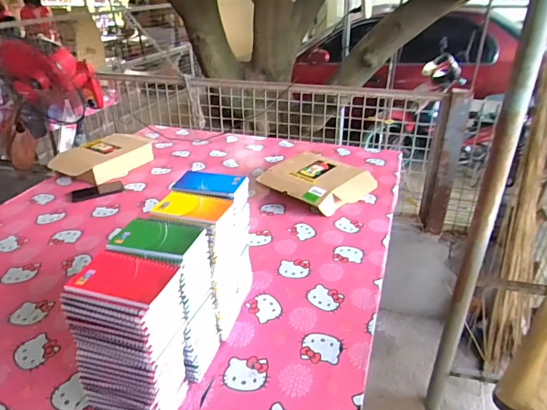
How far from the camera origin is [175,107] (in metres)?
2.062

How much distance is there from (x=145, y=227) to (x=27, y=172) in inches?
87.70

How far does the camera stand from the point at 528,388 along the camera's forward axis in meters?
1.472

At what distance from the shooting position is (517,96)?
1001 millimetres

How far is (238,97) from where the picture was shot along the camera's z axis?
75.30 inches

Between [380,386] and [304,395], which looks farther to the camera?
[380,386]

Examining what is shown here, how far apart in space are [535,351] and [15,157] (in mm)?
2709

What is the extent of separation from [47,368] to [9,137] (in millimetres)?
1981

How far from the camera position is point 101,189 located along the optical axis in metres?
1.468

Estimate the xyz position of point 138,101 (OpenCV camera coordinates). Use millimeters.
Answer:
(-722, -555, 2155)

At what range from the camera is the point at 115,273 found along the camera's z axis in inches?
22.31

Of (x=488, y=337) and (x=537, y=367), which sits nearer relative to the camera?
(x=537, y=367)

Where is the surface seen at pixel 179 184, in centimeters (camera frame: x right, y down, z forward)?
(-19.0, -4.3, 81.6)

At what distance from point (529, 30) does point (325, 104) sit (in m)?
0.942

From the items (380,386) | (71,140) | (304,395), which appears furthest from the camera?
(71,140)

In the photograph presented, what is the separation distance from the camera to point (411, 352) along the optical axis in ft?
6.185

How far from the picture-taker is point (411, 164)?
2.004 m

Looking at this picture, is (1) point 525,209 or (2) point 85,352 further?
(1) point 525,209

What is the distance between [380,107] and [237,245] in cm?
118.1

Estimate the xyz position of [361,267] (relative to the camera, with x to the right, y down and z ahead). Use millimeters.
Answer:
(229, 162, 1027)

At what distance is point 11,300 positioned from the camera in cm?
95.1

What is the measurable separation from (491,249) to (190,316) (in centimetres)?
166.9

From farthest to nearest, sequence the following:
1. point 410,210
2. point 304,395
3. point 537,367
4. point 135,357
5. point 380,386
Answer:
point 410,210 → point 380,386 → point 537,367 → point 304,395 → point 135,357
